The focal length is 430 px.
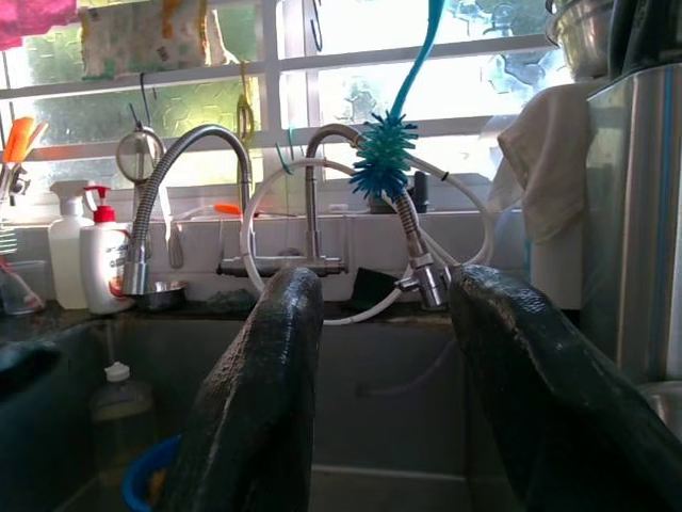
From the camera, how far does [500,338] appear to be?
7.3 centimetres

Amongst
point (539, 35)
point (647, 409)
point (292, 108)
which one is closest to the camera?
point (647, 409)

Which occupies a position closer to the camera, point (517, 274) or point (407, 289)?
point (407, 289)

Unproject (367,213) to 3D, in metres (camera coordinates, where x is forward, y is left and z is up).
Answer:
(0.644, -0.040, 0.057)

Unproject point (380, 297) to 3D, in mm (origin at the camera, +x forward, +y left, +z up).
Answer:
(595, -57, -64)

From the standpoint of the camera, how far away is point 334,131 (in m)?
0.514

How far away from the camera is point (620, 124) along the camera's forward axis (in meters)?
0.311

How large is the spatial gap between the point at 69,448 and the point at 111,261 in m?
0.255

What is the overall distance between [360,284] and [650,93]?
41.2 cm

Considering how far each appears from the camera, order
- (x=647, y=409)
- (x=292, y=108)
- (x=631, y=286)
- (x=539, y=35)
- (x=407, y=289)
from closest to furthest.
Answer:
1. (x=647, y=409)
2. (x=631, y=286)
3. (x=407, y=289)
4. (x=539, y=35)
5. (x=292, y=108)

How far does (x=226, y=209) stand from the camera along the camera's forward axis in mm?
698

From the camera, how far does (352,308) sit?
1.944 feet

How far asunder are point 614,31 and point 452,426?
1.530 ft

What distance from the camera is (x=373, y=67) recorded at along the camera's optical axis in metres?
0.621

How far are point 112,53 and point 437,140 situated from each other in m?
0.525

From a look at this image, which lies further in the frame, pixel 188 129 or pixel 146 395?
pixel 188 129

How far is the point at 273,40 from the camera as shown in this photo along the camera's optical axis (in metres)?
0.620

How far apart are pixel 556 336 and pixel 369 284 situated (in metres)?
0.549

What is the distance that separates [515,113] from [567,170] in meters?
0.163

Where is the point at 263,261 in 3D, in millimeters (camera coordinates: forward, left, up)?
(592, 108, -15)

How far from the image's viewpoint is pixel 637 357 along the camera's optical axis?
0.971ft

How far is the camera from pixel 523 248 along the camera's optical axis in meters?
0.558

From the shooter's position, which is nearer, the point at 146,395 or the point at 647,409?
the point at 647,409
